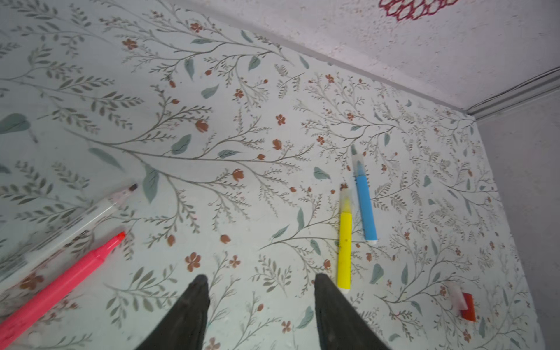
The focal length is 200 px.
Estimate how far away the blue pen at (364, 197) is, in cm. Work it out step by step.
True span ≈ 14.4 cm
Opposite edges: (356, 150), (372, 242)
Apparent span = sqrt((372 - 356)^2 + (242 - 150)^2) = 93 px
Depth = focal length * true span / apparent span = 200 * 14.4 / 93 = 31.0 cm
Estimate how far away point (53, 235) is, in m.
0.16
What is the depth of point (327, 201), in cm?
29.3
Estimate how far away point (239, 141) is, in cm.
26.6
